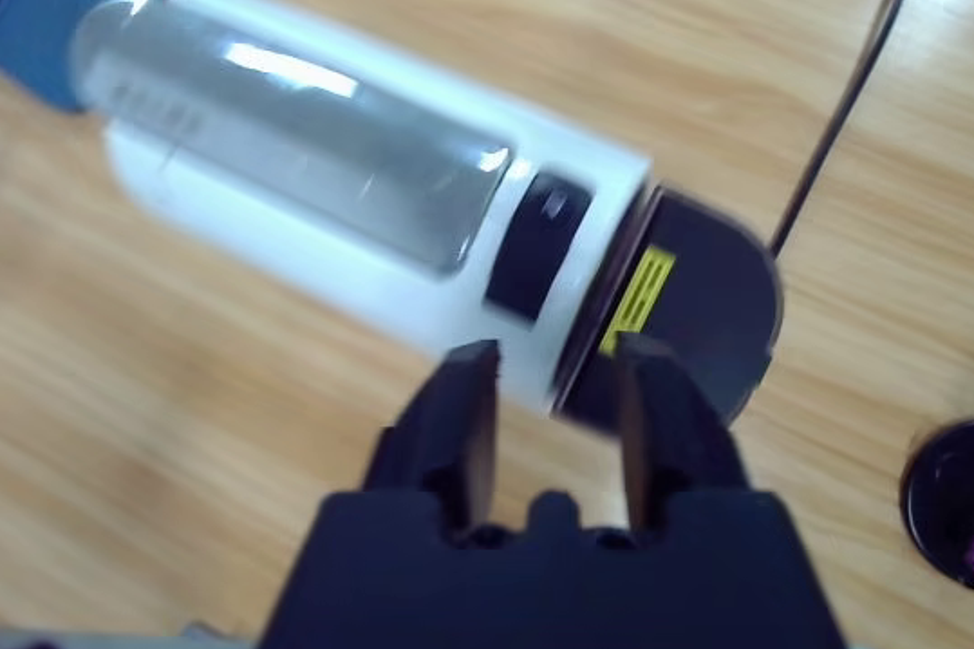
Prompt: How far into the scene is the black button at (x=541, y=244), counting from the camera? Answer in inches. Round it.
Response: Roughly 7 inches

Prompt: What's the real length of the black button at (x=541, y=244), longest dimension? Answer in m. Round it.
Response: Roughly 0.05 meters

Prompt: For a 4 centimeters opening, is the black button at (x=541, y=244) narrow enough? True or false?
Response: True

